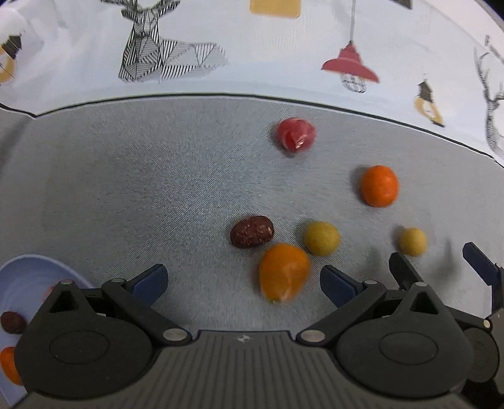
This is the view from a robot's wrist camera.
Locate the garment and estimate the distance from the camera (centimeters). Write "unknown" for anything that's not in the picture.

unknown

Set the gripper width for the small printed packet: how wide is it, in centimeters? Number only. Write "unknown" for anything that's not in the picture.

unknown

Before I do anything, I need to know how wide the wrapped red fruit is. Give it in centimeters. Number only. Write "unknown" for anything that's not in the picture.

3.3

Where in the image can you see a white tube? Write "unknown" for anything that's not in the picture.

unknown

